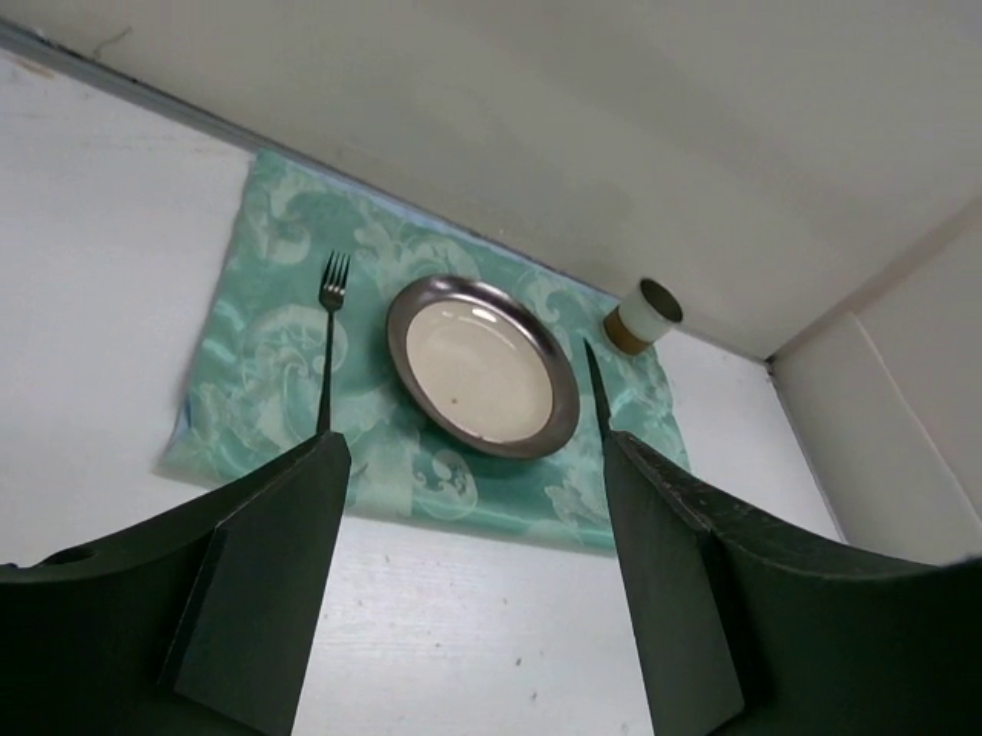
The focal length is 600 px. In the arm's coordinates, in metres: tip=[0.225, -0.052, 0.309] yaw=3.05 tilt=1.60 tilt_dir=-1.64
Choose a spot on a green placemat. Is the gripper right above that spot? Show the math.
Green placemat: at (250, 407)
Spot straight below the gripper: (219, 700)
Error right in the image: about -0.036 m (measured parallel to the ground, though from here the point appears right of the landing spot)
Error up in the image: about 0.194 m
Image right, in the arm's axes = (cos(yaw), sin(yaw)) = (cos(3.05), sin(3.05)) = (-0.996, 0.091)
Image up, in the arm's axes = (-sin(yaw), cos(yaw)) = (-0.091, -0.996)
Move = error right * image right + error up * image up = -0.036 * (-0.996, 0.091) + 0.194 * (-0.091, -0.996) = (0.018, -0.197) m
New position = tip + move = (0.225, -0.052) + (0.018, -0.197) = (0.243, -0.249) m
Length of the move = sqrt(0.018^2 + (-0.197)^2) = 0.198 m
Lined up (within 0.02 m)? 0.198 >= 0.02, so no
